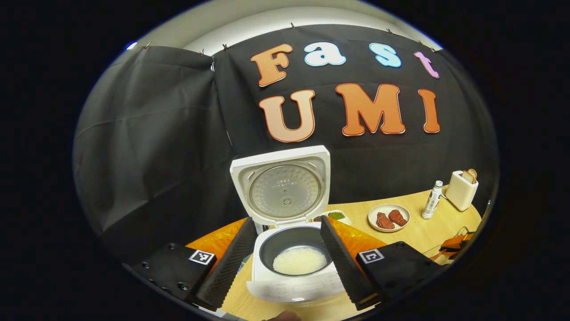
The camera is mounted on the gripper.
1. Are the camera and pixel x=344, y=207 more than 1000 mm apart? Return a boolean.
False
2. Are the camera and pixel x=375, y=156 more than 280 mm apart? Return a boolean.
True
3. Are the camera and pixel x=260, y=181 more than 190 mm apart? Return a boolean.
True
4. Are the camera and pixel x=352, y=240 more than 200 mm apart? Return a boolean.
False
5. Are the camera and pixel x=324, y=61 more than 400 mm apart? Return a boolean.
True
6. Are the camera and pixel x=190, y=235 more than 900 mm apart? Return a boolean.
False
